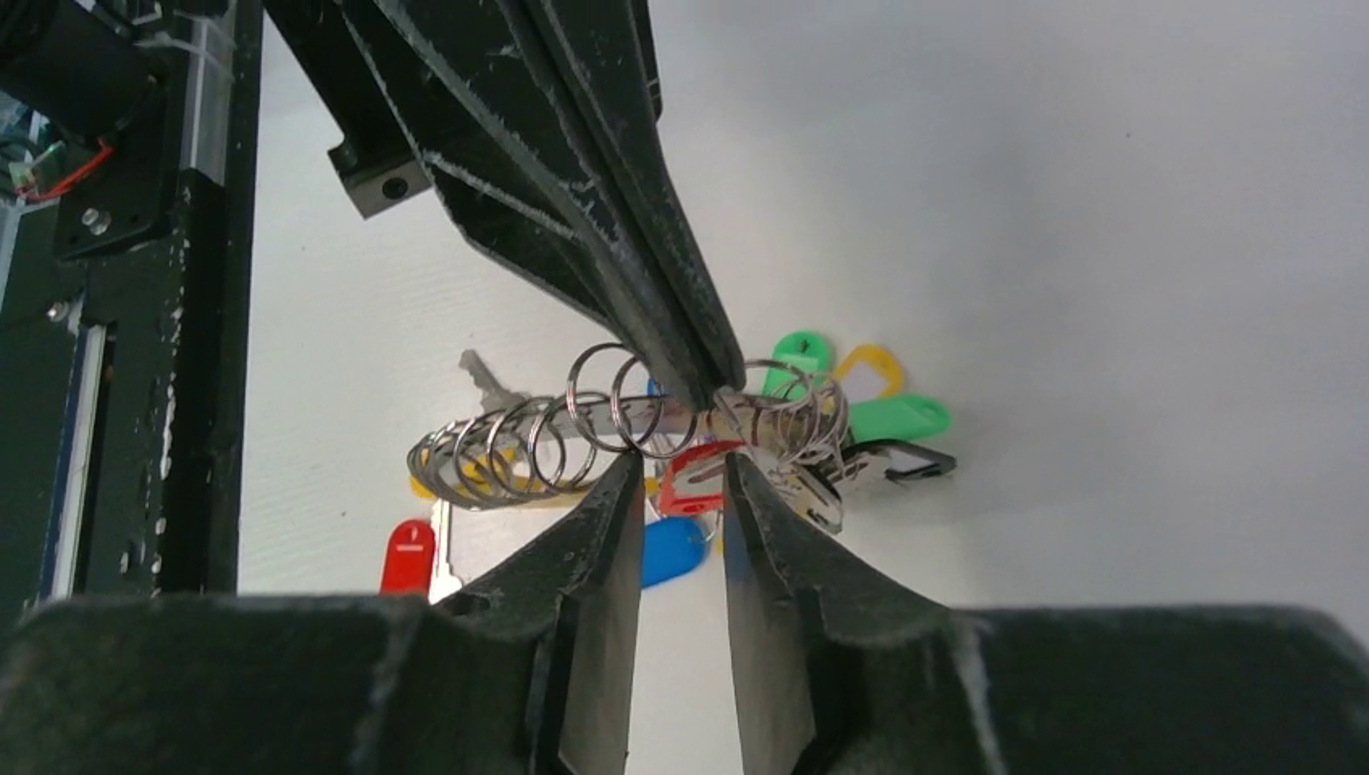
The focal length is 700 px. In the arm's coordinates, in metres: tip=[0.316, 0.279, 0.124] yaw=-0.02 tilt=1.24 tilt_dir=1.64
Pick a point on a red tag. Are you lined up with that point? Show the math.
Red tag: pixel (410, 552)
Where the gripper would land if lowered vertically: (765, 535)
Error right in the picture ~ -0.146 m
Error up in the picture ~ -0.003 m
Picture right, in the arm's axes = (cos(yaw), sin(yaw)) = (cos(-0.02), sin(-0.02)) = (1.000, -0.020)
Picture up, in the arm's axes = (-sin(yaw), cos(yaw)) = (0.020, 1.000)
Move = error right * picture right + error up * picture up = -0.146 * (1.000, -0.020) + (-0.003) * (0.020, 1.000) = (-0.146, 0.000) m
Target = tip + move = (0.316, 0.279) + (-0.146, 0.000) = (0.170, 0.279) m
Distance to move = sqrt((-0.146)**2 + 0.000**2) = 0.146 m
Lined up (within 0.02 m)? 0.146 >= 0.02, so no
